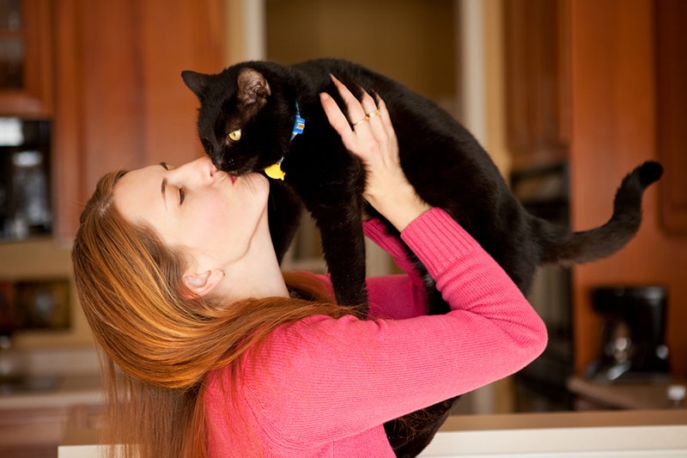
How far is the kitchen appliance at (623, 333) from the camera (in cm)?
236.7
